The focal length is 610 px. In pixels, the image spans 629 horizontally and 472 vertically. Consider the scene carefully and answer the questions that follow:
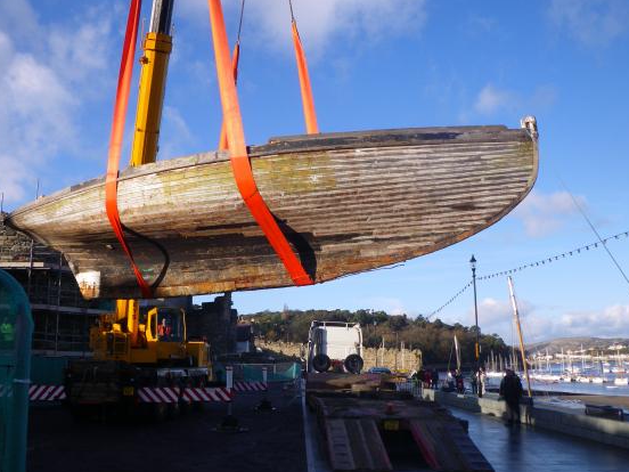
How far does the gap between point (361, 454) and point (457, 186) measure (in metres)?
3.47

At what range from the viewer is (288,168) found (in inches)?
248

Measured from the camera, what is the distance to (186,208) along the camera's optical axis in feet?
22.1

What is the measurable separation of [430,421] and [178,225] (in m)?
4.32

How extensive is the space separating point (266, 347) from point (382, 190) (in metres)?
57.0

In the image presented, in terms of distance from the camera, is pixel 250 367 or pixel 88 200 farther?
pixel 250 367

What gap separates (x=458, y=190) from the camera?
649cm

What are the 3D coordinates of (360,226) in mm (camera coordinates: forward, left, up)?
(6922, -520, 110)

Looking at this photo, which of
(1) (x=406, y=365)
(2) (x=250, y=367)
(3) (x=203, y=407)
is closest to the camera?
(3) (x=203, y=407)

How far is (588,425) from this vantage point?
1020 centimetres

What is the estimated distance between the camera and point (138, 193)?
6.85 meters

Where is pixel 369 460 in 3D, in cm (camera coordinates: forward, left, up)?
(738, -66, -269)

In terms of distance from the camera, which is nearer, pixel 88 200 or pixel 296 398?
pixel 88 200

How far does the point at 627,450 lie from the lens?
9.00 metres

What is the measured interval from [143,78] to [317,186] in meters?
5.25

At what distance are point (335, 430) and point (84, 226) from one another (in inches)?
162

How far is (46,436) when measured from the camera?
10704 mm

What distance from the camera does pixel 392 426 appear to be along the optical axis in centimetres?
826

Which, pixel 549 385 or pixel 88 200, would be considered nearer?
pixel 88 200

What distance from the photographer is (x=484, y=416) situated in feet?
49.1

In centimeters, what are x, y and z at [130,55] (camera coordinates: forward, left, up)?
(739, 225, 220)

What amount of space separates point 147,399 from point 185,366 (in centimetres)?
222

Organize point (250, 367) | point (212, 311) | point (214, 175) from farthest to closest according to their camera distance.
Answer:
point (212, 311) > point (250, 367) > point (214, 175)
